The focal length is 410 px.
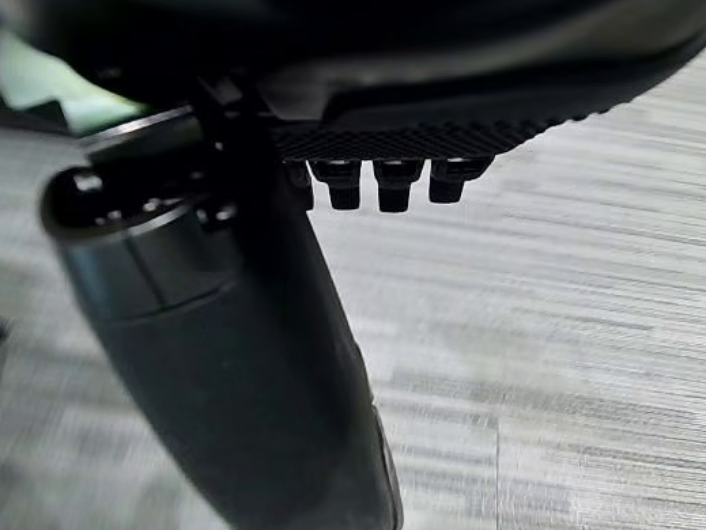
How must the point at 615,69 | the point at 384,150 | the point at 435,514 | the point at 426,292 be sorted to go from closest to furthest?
the point at 615,69, the point at 384,150, the point at 435,514, the point at 426,292

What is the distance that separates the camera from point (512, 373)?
1.981ft

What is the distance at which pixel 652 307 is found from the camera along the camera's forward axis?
0.647 m

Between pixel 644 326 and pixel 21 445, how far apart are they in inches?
36.93

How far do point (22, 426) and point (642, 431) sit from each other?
88.0 cm

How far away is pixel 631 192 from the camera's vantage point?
758 mm

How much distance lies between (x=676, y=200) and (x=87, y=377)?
3.429ft

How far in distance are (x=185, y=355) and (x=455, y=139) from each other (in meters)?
0.055

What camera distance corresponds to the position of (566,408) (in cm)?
57.7

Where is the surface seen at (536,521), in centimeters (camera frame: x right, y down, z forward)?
(24.1, 33.6, 51.0)

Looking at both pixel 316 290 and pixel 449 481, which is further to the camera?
pixel 449 481

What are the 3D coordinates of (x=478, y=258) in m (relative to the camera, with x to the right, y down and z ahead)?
(0.217, -0.010, 0.698)

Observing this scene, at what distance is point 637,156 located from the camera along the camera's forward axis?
79.8 cm

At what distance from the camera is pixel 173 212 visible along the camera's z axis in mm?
49

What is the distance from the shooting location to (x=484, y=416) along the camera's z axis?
0.574 m

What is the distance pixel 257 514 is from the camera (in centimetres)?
7.1

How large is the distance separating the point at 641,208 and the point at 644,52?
85.5 cm

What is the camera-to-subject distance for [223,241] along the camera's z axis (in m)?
0.052

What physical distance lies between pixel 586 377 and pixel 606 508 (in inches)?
6.97

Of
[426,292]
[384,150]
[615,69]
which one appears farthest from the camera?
[426,292]

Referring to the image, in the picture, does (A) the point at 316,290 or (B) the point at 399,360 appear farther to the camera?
(B) the point at 399,360

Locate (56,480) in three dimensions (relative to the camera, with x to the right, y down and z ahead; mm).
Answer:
(-395, 288, 545)

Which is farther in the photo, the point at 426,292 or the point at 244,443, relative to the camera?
the point at 426,292
